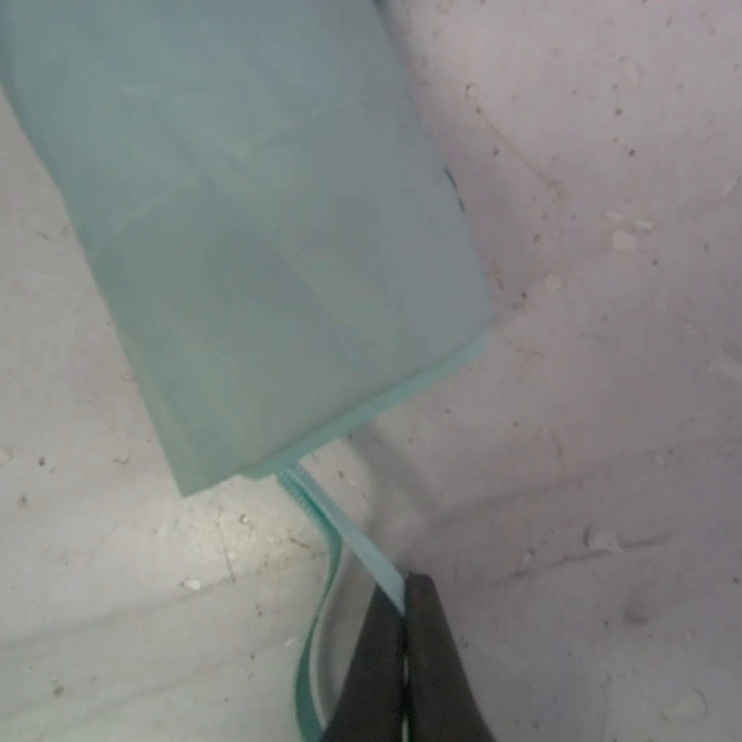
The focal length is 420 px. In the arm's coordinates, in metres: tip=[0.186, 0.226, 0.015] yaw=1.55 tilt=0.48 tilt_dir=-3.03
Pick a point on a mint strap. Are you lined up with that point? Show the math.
Mint strap: pixel (367, 545)
Spot straight below the gripper: (405, 596)
Error right in the image ≈ -0.009 m
Error up in the image ≈ 0.012 m
Image right, in the arm's axes = (cos(yaw), sin(yaw)) = (cos(1.55), sin(1.55)) = (0.021, 1.000)
Image up, in the arm's axes = (-sin(yaw), cos(yaw)) = (-1.000, 0.021)
Move = error right × image right + error up × image up = -0.009 × (0.021, 1.000) + 0.012 × (-1.000, 0.021) = (-0.012, -0.009) m
New position = tip + move = (0.186, 0.226) + (-0.012, -0.009) = (0.174, 0.217) m
Distance to move = √((-0.012)² + (-0.009)²) = 0.015 m
Lined up (within 0.02 m)? 0.015 < 0.02, so yes
